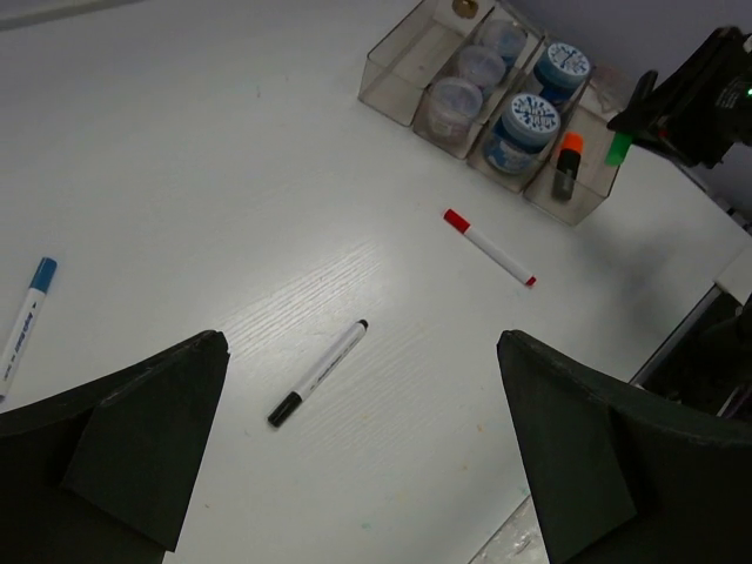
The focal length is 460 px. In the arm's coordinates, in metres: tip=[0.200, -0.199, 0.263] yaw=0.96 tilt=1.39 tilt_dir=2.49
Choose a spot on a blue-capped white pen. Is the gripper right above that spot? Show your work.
Blue-capped white pen: at (24, 323)
Going straight down, the gripper lands at: (304, 456)
Offset right in the image ≈ -0.229 m
Offset up in the image ≈ 0.091 m
Image right, in the arm's axes = (cos(yaw), sin(yaw)) = (cos(0.96), sin(0.96)) = (0.574, 0.819)
Image up, in the arm's axes = (-sin(yaw), cos(yaw)) = (-0.819, 0.574)
Move = offset right × image right + offset up × image up = -0.229 × (0.574, 0.819) + 0.091 × (-0.819, 0.574) = (-0.206, -0.135) m
New position = tip + move = (0.200, -0.199) + (-0.206, -0.135) = (-0.006, -0.334) m
Distance to move = √((-0.206)² + (-0.135)²) = 0.246 m
Lined up (within 0.02 m)? 0.246 ≥ 0.02, so no
